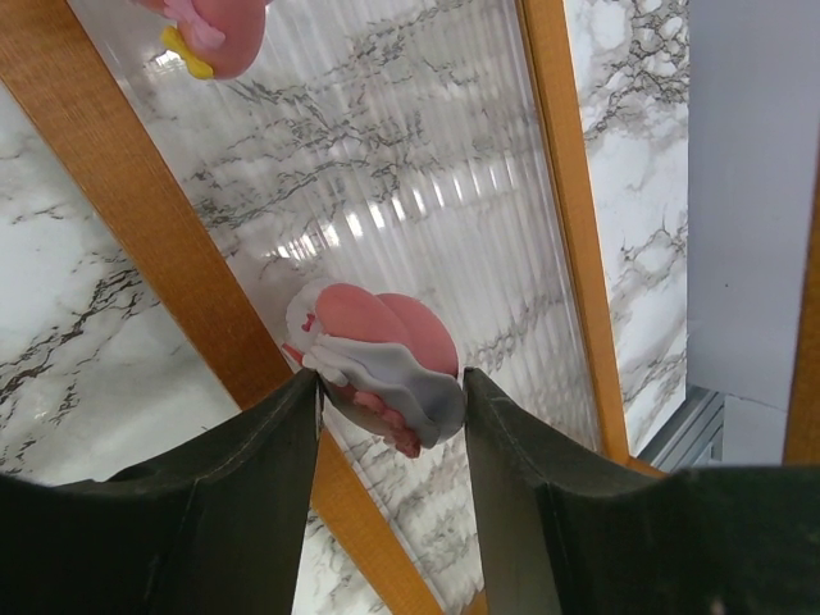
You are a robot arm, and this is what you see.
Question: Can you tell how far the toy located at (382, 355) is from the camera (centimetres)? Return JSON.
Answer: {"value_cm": 12.3}

